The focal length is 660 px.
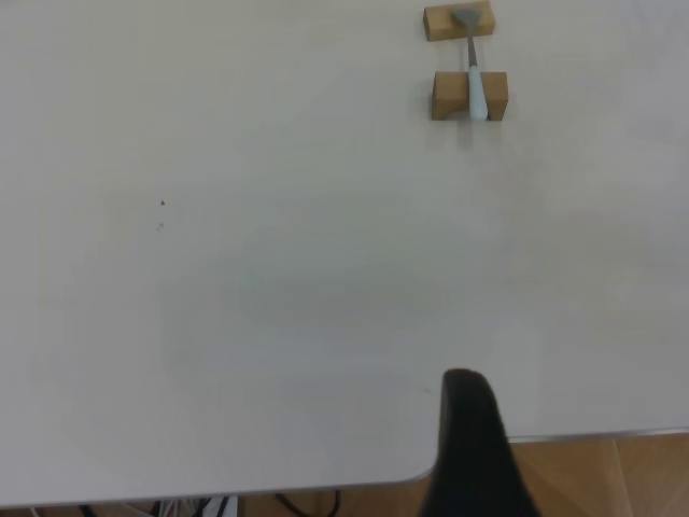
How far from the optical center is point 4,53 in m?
0.636

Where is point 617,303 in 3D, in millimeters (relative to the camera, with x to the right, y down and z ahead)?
(201, 28, 502)

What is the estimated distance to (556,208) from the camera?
54.1cm

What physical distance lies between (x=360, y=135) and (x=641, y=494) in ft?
3.820

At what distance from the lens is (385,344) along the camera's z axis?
0.493 m

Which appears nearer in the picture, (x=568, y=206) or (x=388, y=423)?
(x=388, y=423)

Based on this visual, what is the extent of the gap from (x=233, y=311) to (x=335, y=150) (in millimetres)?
170

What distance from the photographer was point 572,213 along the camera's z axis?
539mm

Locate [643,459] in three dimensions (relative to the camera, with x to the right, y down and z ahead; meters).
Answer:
(0.621, 0.412, 1.419)

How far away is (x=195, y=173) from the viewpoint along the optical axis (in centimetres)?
56.7

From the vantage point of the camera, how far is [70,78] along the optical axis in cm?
61.9

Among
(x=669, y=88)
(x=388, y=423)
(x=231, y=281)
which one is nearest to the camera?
(x=388, y=423)

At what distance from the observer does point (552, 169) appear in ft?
1.832

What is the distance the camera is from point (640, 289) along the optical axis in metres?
0.507

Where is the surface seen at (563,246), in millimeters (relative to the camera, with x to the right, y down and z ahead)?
(168, -16, 525)

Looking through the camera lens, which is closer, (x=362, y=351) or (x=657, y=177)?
(x=362, y=351)

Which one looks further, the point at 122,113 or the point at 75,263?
the point at 122,113

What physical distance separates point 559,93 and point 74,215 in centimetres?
43.3

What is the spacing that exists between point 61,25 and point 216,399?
41.7 cm

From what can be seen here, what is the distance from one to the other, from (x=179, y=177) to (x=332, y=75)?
0.170 meters

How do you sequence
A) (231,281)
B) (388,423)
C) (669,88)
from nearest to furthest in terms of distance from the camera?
(388,423)
(231,281)
(669,88)

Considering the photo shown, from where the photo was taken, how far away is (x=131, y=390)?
48.3 cm

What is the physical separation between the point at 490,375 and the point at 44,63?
498 mm
